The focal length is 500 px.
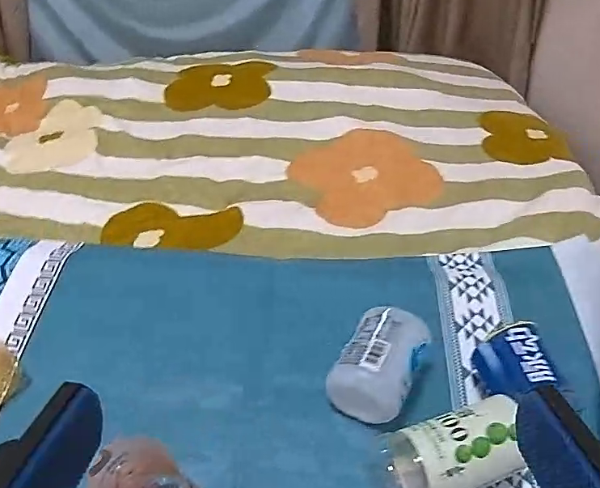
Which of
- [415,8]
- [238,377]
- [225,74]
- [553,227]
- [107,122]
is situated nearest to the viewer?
[238,377]

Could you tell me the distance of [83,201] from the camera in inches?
34.29

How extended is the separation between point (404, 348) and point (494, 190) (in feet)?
1.949

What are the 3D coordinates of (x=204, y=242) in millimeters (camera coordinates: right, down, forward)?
(-150, -3, 777)

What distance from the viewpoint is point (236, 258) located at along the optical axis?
50.9 cm

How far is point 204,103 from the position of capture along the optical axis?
1.081m

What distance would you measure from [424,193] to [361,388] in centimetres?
59.1

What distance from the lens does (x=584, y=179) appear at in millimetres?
827

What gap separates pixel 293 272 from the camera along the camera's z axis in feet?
1.610

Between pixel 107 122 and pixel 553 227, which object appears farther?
pixel 107 122

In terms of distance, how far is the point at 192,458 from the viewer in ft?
1.139

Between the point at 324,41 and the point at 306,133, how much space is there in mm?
707

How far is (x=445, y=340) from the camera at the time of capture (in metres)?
0.424

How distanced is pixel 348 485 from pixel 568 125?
1201 millimetres

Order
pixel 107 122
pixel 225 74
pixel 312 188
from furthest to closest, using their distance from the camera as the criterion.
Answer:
pixel 225 74 → pixel 107 122 → pixel 312 188

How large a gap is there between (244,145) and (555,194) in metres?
0.603

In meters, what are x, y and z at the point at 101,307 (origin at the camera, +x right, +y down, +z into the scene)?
(-0.194, 0.061, 0.457)

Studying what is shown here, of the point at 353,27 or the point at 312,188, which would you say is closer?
the point at 312,188

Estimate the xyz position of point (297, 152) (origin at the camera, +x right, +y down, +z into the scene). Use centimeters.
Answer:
(-0.6, -17.8, 95.9)

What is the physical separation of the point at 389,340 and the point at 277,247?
0.436m

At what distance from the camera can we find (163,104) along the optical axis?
42.78 inches

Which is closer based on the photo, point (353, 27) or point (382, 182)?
point (382, 182)

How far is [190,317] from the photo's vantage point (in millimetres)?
449
